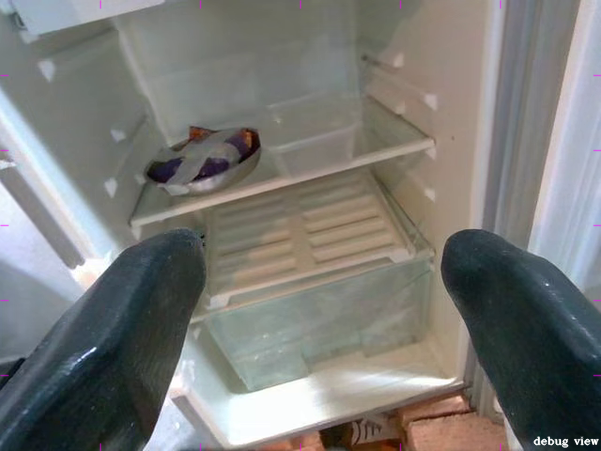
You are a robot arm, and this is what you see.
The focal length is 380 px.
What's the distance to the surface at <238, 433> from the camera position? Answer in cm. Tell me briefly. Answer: 64.3 centimeters from the camera.
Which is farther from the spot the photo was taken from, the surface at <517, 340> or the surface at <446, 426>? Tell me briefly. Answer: The surface at <446, 426> is further.
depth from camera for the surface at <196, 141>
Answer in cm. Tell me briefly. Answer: The camera is 54.5 centimeters from the surface at <196, 141>.
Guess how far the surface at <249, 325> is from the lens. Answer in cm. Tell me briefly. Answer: 59.7 centimeters or so.
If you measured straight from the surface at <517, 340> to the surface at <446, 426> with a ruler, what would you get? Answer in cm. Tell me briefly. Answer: Roughly 68.0 centimeters in a straight line.
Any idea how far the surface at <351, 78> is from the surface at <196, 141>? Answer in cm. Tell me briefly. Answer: About 29.9 centimeters.
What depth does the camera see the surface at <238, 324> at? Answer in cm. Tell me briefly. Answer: Its depth is about 59.0 centimeters.
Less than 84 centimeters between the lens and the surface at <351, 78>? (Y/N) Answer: Y
